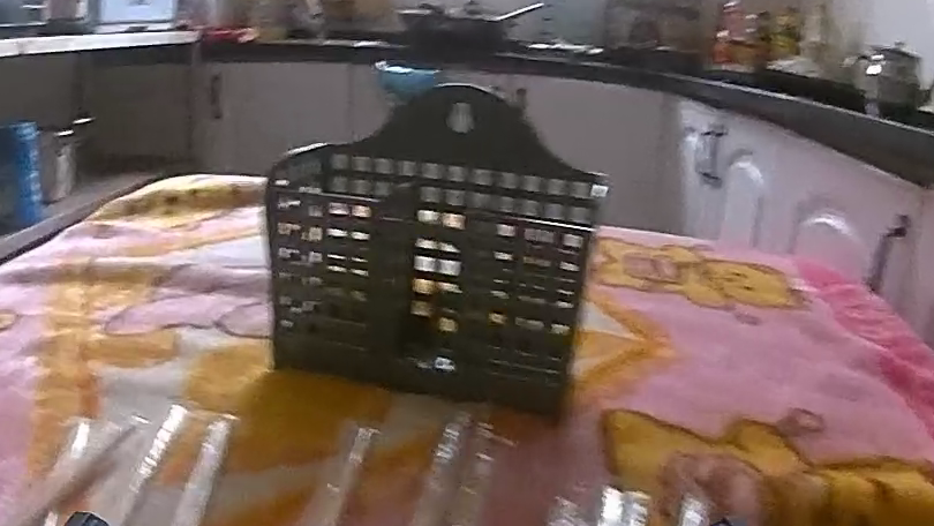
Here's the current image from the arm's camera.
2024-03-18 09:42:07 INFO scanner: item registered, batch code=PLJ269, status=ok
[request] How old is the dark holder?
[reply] The photo can't show how old the holder is.
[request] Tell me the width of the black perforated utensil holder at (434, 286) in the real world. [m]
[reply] 0.176 metres, roughly.
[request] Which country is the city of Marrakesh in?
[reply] Morocco
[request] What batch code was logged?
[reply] The logged batch code was PLJ269.
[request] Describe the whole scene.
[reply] A dark holder with rows of slots stands on a surface covered by a colourful cloth with cartoon animals, and several clear, shiny strips lie in front of it. Behind it are pale cabinets and a dark countertop holding a pan, bottles and a metal pot. The image is somewhat blurry.
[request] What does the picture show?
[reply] A dark, perforated plastic holder stands on a pink and yellow patterned cloth in a kitchen.
